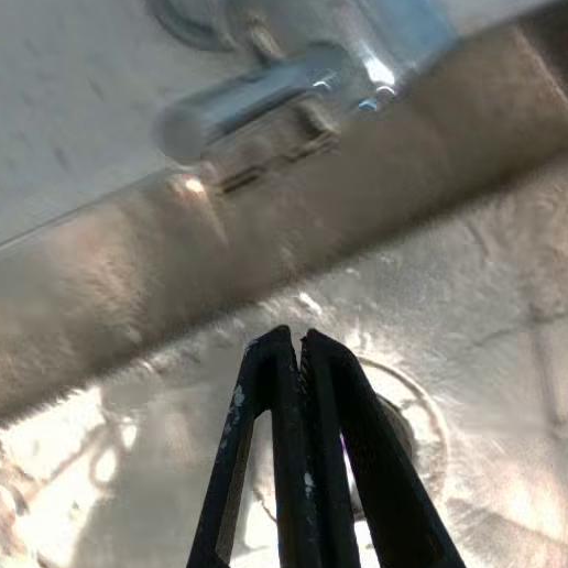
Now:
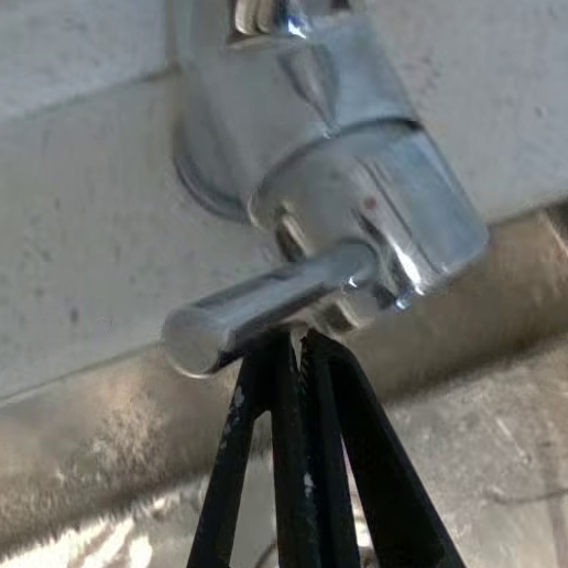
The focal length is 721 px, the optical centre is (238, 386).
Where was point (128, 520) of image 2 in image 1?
[132, 376]
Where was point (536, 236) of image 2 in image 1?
[511, 53]
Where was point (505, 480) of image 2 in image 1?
[490, 313]
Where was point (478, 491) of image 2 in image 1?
[464, 326]
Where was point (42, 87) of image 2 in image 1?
out of view
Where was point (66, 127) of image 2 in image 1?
out of view
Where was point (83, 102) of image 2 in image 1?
out of view
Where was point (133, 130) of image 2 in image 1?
out of view
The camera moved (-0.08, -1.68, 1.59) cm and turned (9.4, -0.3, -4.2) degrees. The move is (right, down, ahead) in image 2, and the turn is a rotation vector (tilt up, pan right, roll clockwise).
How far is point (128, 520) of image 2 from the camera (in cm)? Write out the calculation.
Match in image 1: (132, 376)
Lens distortion: small
Corrected for the turn = (132, 376) rotated by (-9.4, 0.3, 4.2) degrees = (131, 487)
Parallax in y = 487 - 520 = -33 px
Pixels from centre = 487 - 386 = 101 px
Depth = (focal length * move down - pixels from centre * move ahead) / parallax = (721 * (-1.68) - 101 * 1.59) / (-33) = (-1211.28 - 160.59) / (-33) = -1371.87 / (-33) = 41.6 cm
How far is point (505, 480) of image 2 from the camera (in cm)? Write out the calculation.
Match in image 1: (490, 313)
Lens distortion: small
Corrected for the turn = (490, 313) rotated by (-9.4, 0.3, 4.2) degrees = (494, 450)
Parallax in y = 450 - 480 = -30 px
Pixels from centre = 450 - 386 = 64 px
Depth = (focal length * move down - pixels from centre * move ahead) / parallax = (721 * (-1.68) - 64 * 1.59) / (-30) = (-1211.28 - 101.76) / (-30) = -1313.04 / (-30) = 43.8 cm
